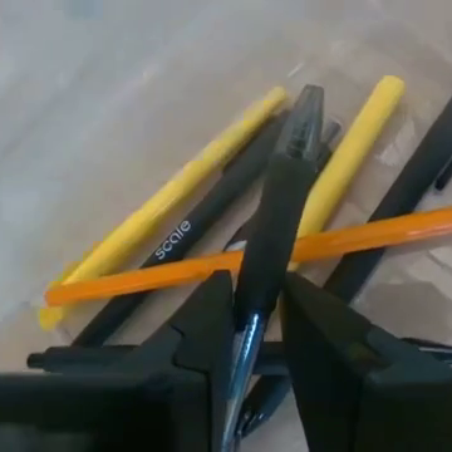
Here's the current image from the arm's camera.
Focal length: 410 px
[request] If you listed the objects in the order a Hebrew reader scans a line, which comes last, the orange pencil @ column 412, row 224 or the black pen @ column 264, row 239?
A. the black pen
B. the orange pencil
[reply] A
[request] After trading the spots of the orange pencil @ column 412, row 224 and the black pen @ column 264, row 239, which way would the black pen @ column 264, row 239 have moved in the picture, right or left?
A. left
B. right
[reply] B
